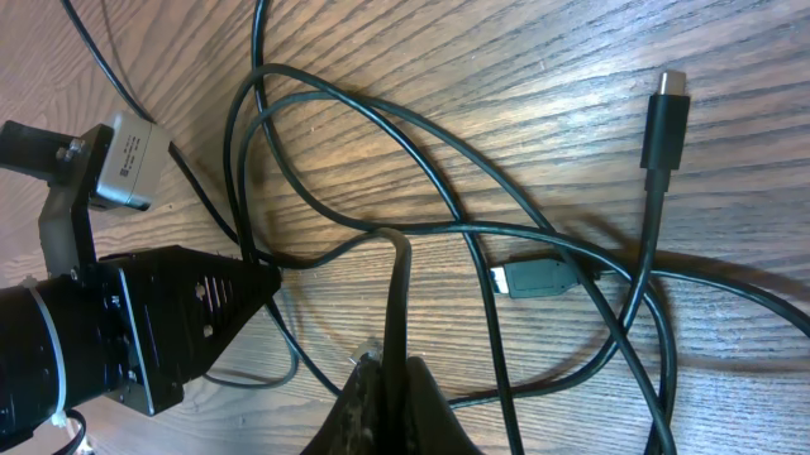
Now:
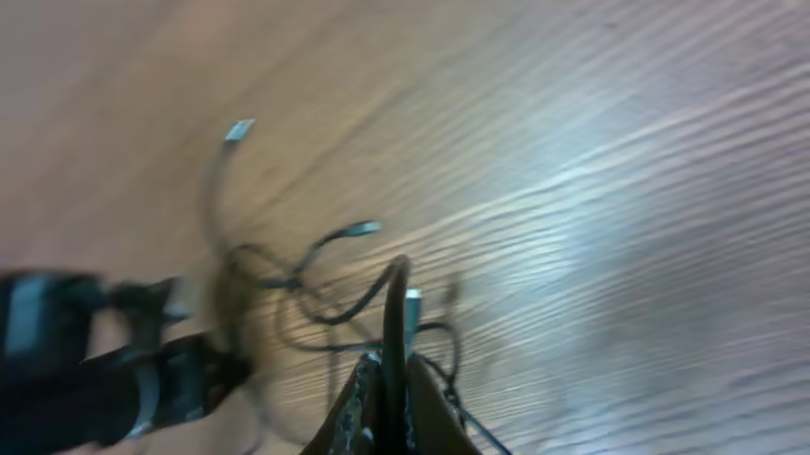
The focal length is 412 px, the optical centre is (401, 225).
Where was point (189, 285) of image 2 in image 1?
[169, 131]
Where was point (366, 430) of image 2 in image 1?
on the gripper
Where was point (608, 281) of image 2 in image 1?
out of view
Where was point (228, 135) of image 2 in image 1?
out of view
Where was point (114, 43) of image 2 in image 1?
out of view
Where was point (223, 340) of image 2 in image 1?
[229, 225]
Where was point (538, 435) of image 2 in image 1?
out of view
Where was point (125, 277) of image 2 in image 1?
[85, 111]
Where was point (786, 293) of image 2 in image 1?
out of view
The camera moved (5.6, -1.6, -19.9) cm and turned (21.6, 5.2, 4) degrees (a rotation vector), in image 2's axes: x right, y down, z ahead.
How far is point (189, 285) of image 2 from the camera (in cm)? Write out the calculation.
Same point in image 1: (169, 131)
Lens distortion: small
Corrected for the turn = (169, 131) rotated by (-21.6, -5.2, -4) degrees = (118, 306)
Shift in x = 118 - 189 = -71 px
Pixels from centre = 118 - 401 = -283 px
Depth = (focal length * move right - pixels from centre * move ahead) / shift = (412 * 5.6 - (-283) * (-19.9)) / (-71) = (2307.2 - 5631.7) / (-71) = -3324.5 / (-71) = 46.8 cm
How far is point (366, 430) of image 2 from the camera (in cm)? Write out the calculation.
Same point in image 1: it moves with the camera, so can't triangulate
Depth by eye ~ 6.1 cm
